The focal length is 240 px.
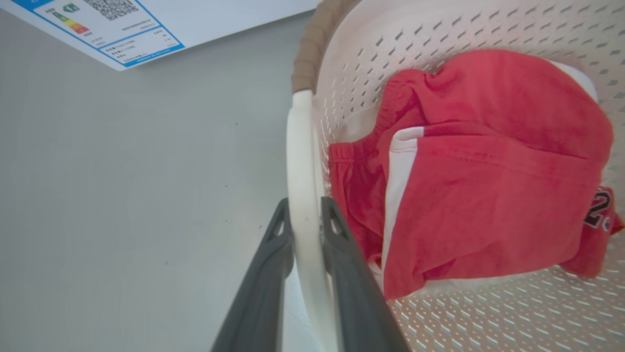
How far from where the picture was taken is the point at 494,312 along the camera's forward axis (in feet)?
0.551

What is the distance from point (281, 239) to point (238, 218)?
19.4cm

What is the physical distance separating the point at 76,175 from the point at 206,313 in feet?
0.724

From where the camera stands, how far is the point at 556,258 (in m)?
0.170

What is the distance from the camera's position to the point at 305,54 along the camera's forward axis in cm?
9.7

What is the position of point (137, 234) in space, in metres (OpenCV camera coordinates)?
(-0.191, 0.071, 0.263)

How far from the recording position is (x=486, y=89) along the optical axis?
16.4 cm

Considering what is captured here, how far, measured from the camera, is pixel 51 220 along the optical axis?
0.275 metres

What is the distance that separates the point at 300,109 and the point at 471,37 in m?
0.149

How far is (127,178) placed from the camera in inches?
10.51

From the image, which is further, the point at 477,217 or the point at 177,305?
the point at 177,305

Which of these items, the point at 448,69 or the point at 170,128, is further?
the point at 170,128

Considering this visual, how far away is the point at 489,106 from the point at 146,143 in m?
0.326

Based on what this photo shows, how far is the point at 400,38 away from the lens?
5.89 inches

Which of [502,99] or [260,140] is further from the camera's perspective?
[260,140]

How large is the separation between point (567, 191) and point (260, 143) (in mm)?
252

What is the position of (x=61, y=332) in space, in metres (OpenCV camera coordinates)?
(-0.294, 0.192, 0.265)

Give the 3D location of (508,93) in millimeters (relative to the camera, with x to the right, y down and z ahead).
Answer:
(142, -55, 167)

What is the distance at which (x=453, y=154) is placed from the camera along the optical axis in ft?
0.528

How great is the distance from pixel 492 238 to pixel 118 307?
37.0 cm

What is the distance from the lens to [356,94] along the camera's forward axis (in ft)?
0.615
